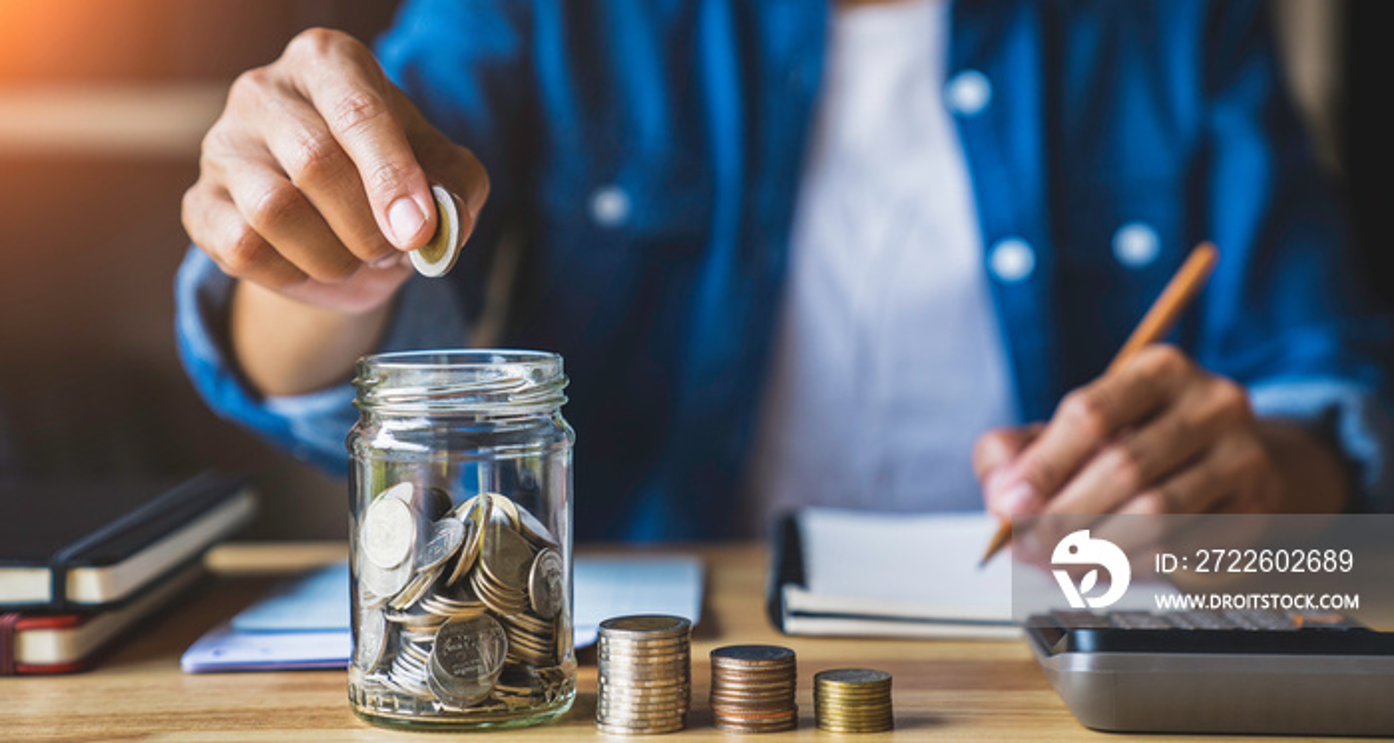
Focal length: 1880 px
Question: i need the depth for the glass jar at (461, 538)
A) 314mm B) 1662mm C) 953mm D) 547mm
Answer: D) 547mm

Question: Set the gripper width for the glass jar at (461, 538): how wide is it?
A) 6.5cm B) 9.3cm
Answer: A) 6.5cm

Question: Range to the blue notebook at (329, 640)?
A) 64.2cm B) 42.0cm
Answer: A) 64.2cm

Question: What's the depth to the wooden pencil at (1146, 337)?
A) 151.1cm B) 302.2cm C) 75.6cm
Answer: C) 75.6cm

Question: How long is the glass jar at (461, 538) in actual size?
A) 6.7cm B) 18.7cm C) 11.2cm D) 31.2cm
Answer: C) 11.2cm

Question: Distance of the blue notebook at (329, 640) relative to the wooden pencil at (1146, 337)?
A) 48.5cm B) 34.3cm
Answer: B) 34.3cm

